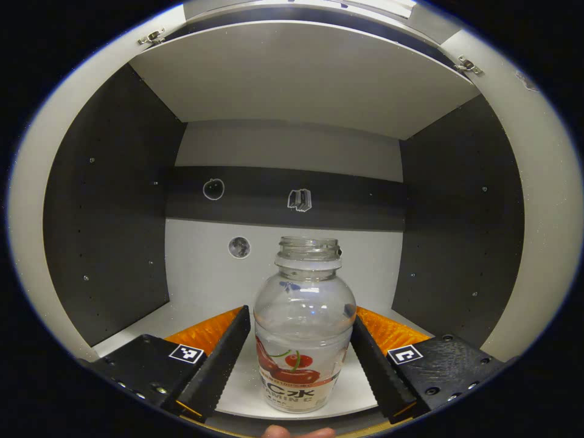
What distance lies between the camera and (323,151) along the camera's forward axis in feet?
1.075

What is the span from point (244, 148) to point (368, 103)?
225 mm

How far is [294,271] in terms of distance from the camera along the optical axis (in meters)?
0.094

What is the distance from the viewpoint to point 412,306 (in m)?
0.270

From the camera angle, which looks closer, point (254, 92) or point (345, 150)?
point (254, 92)

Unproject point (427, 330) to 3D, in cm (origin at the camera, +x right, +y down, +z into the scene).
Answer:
(21.5, 20.3, 20.8)

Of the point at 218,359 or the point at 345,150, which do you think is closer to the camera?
the point at 218,359

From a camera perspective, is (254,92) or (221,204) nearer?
(254,92)

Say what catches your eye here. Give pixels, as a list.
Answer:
- cabinet shelf (239, 389)

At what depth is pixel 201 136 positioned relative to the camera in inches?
12.42

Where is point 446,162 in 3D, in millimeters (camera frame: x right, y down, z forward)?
(230, -100, 216)

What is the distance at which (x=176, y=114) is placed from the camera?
10.73 inches

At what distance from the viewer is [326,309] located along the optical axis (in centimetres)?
8.5

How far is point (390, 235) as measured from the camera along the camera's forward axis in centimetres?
33.6

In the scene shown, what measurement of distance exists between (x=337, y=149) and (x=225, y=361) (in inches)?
14.30

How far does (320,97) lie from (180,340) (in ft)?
1.137

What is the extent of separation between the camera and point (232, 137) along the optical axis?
1.046 feet

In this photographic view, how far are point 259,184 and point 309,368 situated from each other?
11.73 inches
